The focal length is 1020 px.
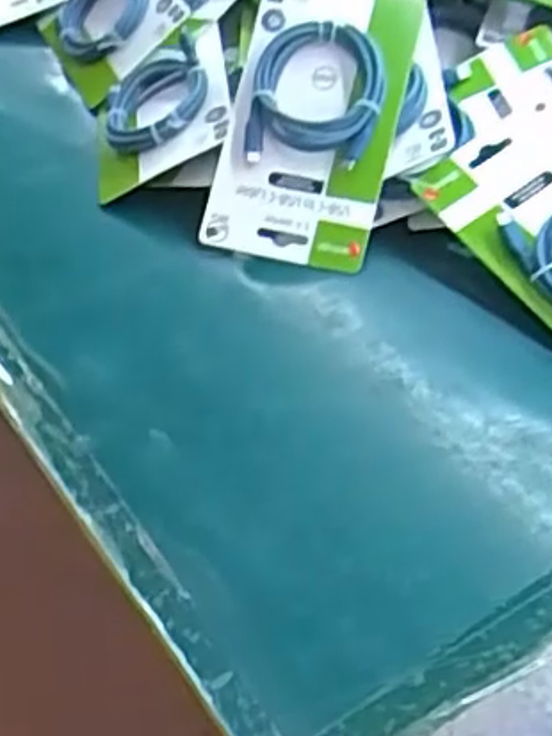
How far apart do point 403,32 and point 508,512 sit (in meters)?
0.312

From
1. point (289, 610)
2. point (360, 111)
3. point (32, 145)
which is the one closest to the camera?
point (289, 610)

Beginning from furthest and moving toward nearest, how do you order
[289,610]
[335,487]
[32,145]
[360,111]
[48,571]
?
[48,571], [32,145], [360,111], [335,487], [289,610]

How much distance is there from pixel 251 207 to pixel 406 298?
0.110 m

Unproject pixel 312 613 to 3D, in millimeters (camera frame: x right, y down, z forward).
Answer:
(15, 106, 440)

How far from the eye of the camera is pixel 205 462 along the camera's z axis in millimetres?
501

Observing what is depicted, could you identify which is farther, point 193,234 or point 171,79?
point 171,79

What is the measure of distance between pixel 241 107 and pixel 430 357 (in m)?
0.204

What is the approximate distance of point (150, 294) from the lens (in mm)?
602

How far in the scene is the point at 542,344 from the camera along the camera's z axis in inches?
22.55

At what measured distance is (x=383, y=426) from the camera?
528mm

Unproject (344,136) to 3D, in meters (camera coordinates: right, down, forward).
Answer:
(0.040, -0.137, 0.613)

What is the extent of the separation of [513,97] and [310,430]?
0.867 ft

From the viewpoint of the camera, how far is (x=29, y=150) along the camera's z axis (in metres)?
0.689

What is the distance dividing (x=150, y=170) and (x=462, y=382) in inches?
9.69

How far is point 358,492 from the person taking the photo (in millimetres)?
492

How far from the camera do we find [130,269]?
2.027 ft

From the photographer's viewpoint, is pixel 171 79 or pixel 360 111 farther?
pixel 171 79

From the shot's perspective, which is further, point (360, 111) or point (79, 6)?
point (79, 6)

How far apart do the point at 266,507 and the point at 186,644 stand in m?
0.080

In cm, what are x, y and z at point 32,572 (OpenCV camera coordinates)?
(-41.6, 35.0, 170.1)

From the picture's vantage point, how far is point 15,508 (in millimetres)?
1698

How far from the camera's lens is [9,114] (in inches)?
28.41
